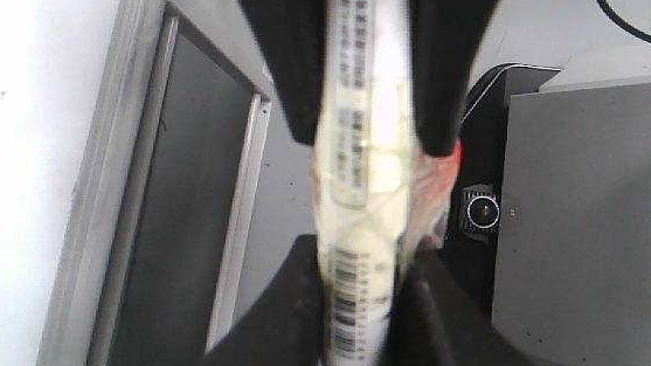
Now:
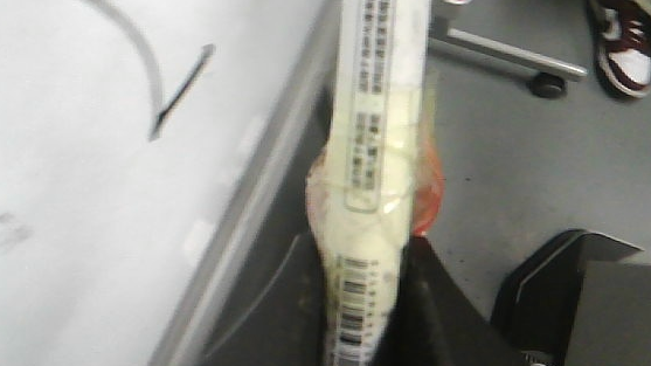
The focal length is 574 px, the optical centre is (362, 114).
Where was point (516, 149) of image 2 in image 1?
out of view
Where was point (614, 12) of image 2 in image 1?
out of view
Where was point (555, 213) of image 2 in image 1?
[482, 51]
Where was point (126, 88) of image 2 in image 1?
out of view
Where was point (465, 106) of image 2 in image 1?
out of view
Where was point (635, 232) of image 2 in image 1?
[557, 51]
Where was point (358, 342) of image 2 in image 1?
moved
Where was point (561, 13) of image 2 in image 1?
out of view
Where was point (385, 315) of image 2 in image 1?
moved
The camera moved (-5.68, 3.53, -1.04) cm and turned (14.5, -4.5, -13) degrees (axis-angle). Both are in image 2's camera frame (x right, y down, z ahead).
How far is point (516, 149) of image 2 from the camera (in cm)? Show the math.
Match in image 1: out of view, so can't triangulate
Depth ≈ 117.6 cm
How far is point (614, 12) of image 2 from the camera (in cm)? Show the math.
Match in image 1: out of view, so can't triangulate
Depth ≈ 124.9 cm
